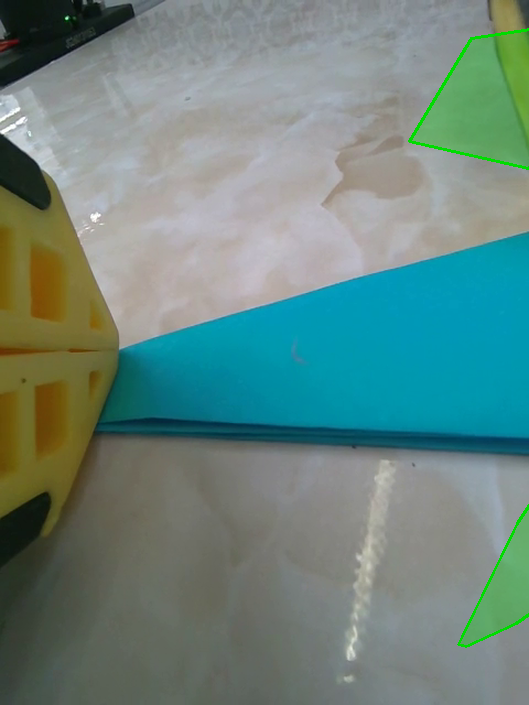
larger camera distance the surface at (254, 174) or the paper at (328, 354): the surface at (254, 174)
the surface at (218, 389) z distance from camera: 3 inches
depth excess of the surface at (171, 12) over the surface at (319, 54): 7 inches
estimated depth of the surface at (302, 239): 4 inches
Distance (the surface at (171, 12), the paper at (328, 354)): 18 inches
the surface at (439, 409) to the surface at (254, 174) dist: 4 inches
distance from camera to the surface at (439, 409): 3 inches
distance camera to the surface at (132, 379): 3 inches
